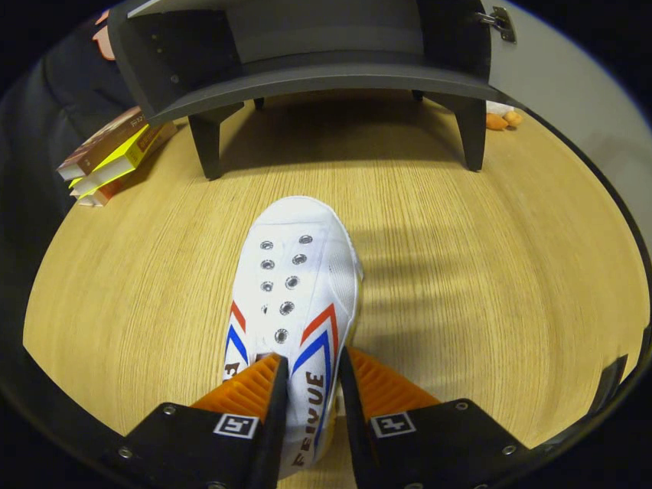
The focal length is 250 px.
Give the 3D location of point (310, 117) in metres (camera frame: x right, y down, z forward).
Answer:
(-0.023, -0.235, 0.356)

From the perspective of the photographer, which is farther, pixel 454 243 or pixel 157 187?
pixel 157 187

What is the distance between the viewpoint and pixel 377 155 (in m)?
0.276

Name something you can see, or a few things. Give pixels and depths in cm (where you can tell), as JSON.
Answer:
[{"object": "shoe cabinet", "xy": [310, 51]}, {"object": "open door", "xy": [585, 105]}, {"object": "small soft toy", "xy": [501, 116]}, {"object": "wooden tabletop", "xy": [493, 273], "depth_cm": 18.3}, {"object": "white canvas sneaker", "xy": [295, 288], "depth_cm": 14.8}, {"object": "metal hinge", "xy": [497, 21]}]

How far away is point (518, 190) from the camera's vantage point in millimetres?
226

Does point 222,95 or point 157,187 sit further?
point 157,187

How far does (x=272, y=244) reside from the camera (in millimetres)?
169

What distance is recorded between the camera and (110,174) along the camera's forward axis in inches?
11.31

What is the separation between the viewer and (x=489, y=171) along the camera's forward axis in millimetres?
246

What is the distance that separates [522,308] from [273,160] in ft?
1.073

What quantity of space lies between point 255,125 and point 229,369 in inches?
15.82

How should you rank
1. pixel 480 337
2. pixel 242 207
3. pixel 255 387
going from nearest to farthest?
pixel 255 387 → pixel 480 337 → pixel 242 207

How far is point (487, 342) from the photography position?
0.156m

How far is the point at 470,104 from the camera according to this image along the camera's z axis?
195 mm

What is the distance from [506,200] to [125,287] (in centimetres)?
44.7

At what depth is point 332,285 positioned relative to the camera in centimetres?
14.9

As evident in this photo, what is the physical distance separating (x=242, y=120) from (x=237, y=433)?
0.485 metres

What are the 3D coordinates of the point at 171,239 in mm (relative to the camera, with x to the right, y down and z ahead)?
(-174, -8, 246)
